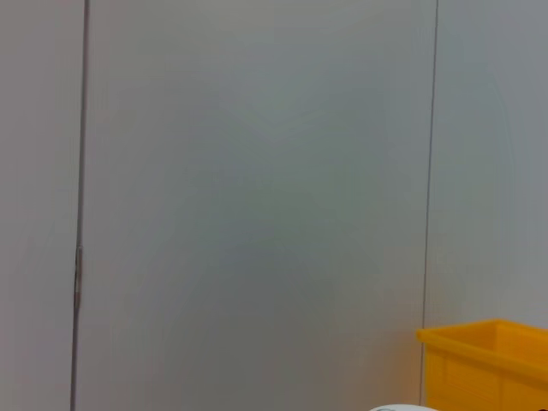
| how much farther the spot at pixel (486, 160) is than the spot at pixel (293, 37) | 19.2 centimetres |
| Euclidean the spot at pixel (13, 42)–the spot at pixel (90, 168) | 9.8 centimetres |
| depth gap the spot at pixel (371, 19) vs the spot at pixel (13, 42) | 19.3 centimetres |
| more distant: the spot at pixel (343, 48) or the spot at pixel (518, 133) | The spot at pixel (518, 133) |
